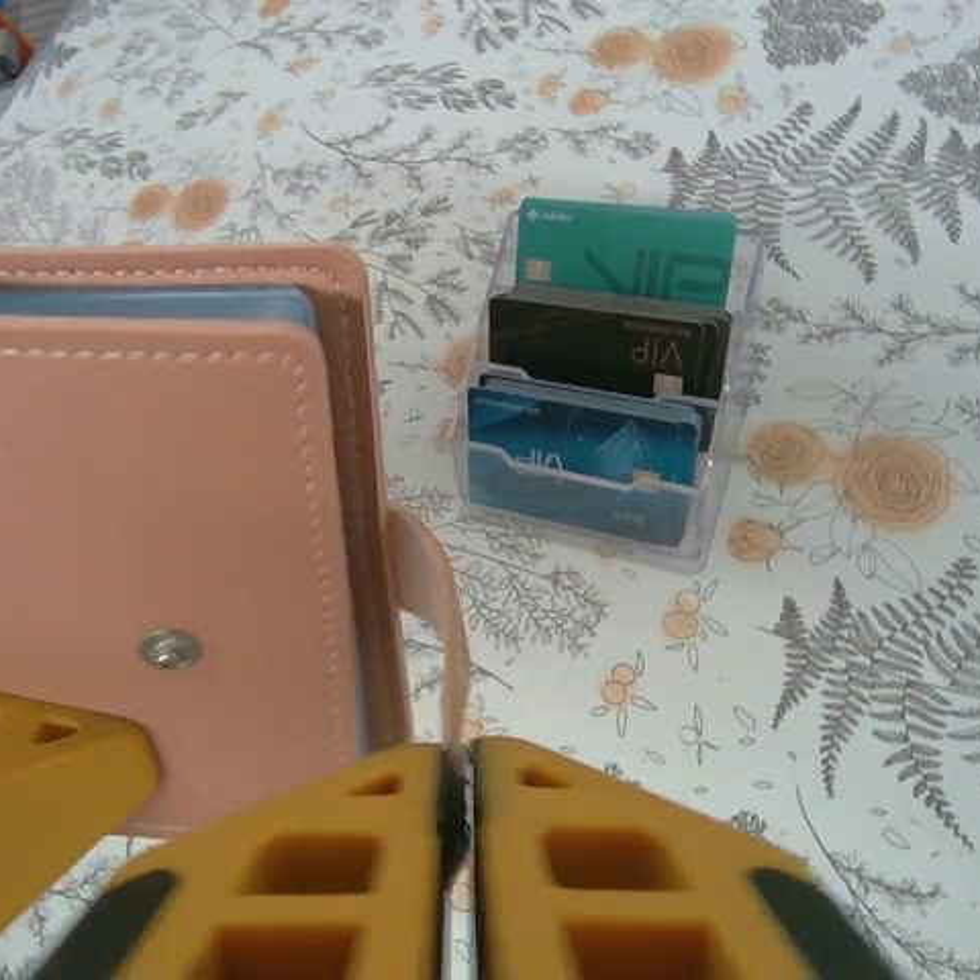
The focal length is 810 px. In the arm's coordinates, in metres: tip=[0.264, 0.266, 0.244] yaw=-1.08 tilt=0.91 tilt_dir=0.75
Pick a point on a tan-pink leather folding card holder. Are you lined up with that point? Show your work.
Tan-pink leather folding card holder: pixel (109, 531)
Where the gripper would land if lowered vertically: (654, 818)
Gap right in the image ~ -0.048 m
Gap up in the image ~ 0.034 m
Image right, in the arm's axes = (cos(yaw), sin(yaw)) = (cos(-1.08), sin(-1.08)) = (0.471, -0.882)
Image up, in the arm's axes = (-sin(yaw), cos(yaw)) = (0.882, 0.471)
Move = gap right * image right + gap up * image up = -0.048 * (0.471, -0.882) + 0.034 * (0.882, 0.471) = (0.007, 0.058) m
Target = tip + move = (0.264, 0.266) + (0.007, 0.058) = (0.271, 0.324) m
Length of the move = sqrt(0.007**2 + 0.058**2) = 0.058 m
Lined up (within 0.02 m)? 0.058 >= 0.02, so no
